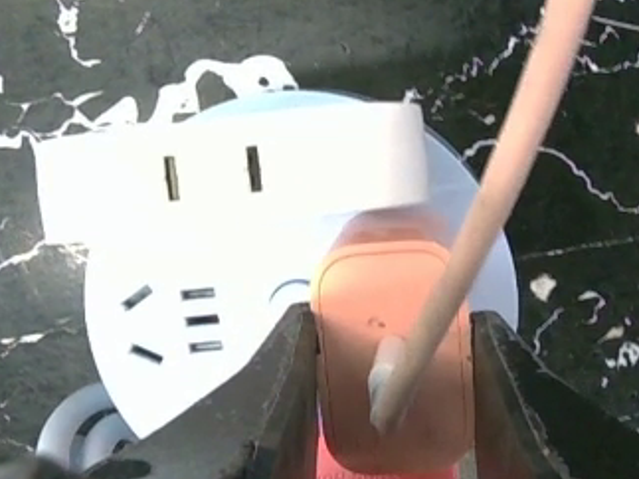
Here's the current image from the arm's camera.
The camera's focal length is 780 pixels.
Edge to edge, the white power strip at pixel x=224, y=171 spans 0.7 inches.
The estimate for the length of the white power strip at pixel x=224, y=171 is 2.3 inches.
The orange plug is at a depth of 5.2 inches.
For the round white socket at pixel x=179, y=305 versus the white power strip at pixel x=224, y=171, the deeper object is the round white socket.
